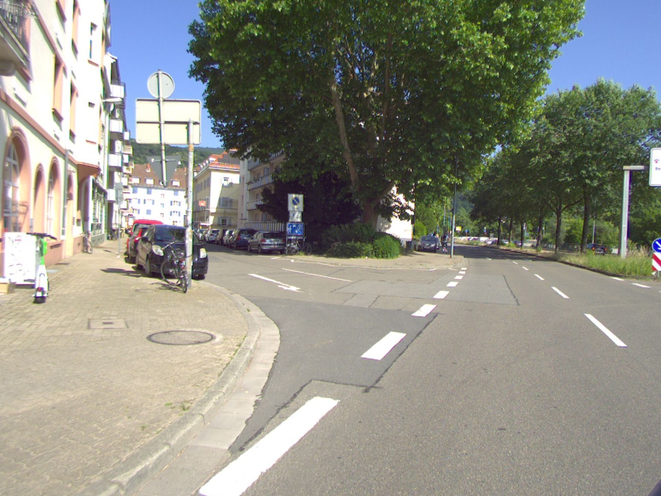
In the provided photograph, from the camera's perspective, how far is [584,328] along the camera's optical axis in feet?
24.9

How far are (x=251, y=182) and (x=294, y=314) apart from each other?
55.3 meters

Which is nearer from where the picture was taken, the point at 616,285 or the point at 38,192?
the point at 38,192

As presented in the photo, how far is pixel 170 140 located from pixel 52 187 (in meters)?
7.92

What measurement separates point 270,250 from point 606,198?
29.2 metres

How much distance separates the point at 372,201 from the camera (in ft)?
93.8

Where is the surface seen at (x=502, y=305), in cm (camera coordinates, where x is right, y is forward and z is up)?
(377, 994, -122)

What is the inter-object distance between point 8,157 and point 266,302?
692cm

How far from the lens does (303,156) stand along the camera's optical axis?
90.9 feet

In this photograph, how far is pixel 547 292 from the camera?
12.8m

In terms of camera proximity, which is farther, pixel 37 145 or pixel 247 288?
pixel 37 145

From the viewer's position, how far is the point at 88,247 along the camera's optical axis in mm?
24297

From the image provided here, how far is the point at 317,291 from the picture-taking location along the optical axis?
11597mm

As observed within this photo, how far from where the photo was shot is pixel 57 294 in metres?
8.72

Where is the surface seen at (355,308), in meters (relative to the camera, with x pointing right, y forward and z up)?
(0.50, 8.89, -1.15)

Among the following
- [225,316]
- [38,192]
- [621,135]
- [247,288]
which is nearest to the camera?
[225,316]

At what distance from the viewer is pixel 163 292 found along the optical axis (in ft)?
32.3

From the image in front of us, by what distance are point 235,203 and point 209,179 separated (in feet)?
19.1

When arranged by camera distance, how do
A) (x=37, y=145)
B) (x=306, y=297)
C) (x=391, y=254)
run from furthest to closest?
(x=391, y=254) > (x=37, y=145) > (x=306, y=297)

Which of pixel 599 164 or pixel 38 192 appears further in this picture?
pixel 599 164

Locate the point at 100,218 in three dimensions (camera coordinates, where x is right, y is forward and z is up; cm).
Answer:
(-1676, 3264, 208)

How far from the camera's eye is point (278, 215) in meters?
32.4

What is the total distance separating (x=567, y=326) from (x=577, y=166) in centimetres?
2771
